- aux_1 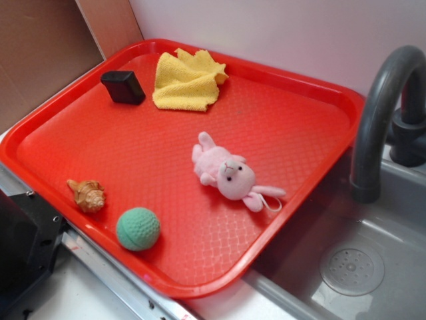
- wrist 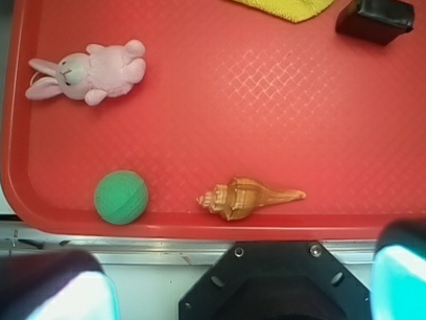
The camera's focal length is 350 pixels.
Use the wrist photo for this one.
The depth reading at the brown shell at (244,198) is 25.7 cm.
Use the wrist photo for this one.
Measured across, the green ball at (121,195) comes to 3.9 cm.
